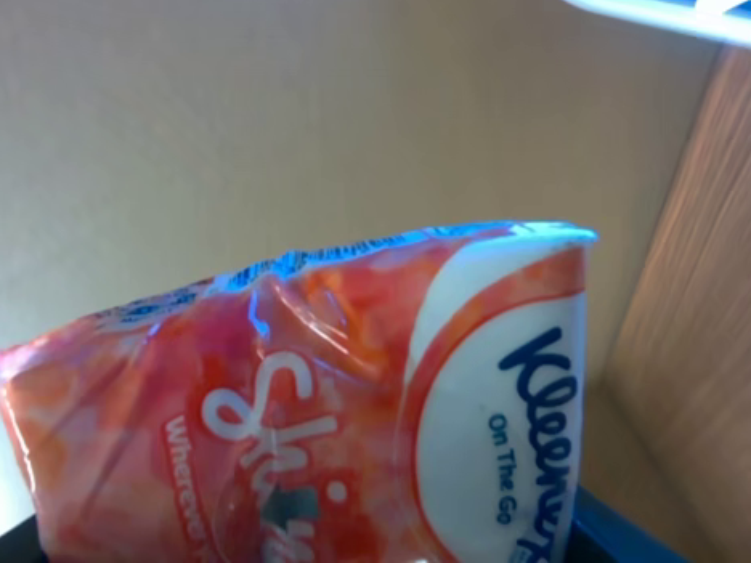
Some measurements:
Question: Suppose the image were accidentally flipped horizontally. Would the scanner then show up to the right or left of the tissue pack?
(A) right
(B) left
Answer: (B)

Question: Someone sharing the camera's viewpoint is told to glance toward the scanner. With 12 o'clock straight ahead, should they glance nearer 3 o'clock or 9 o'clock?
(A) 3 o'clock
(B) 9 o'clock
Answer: (A)

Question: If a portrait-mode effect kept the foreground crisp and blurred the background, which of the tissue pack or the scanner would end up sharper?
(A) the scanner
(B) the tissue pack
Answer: (B)

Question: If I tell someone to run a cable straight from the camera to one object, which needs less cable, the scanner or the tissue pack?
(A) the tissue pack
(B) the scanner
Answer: (A)

